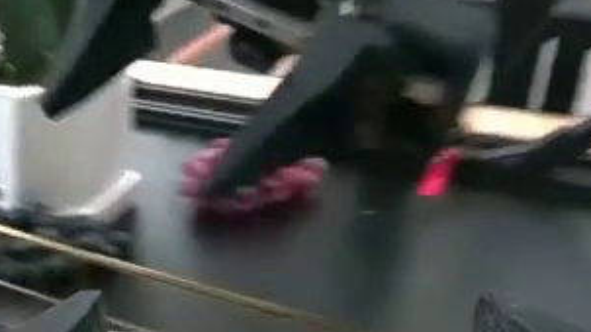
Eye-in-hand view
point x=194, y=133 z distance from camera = 70 centimeters
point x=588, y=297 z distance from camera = 47 centimeters
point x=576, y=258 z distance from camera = 51 centimeters
